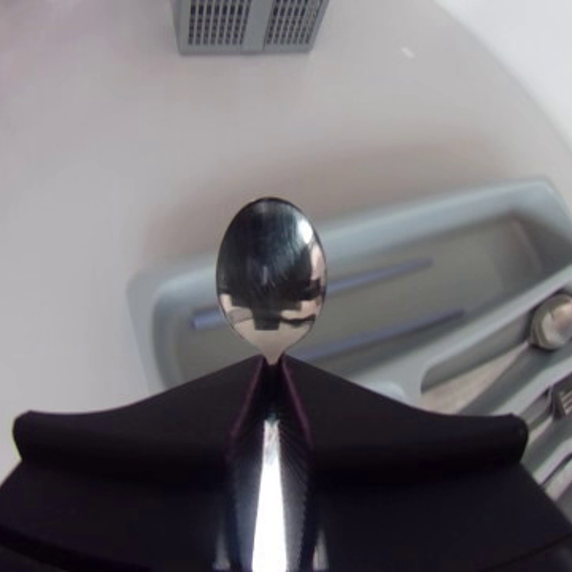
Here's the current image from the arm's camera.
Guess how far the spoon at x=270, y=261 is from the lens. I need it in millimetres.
101 mm

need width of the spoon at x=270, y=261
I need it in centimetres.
3.7 cm

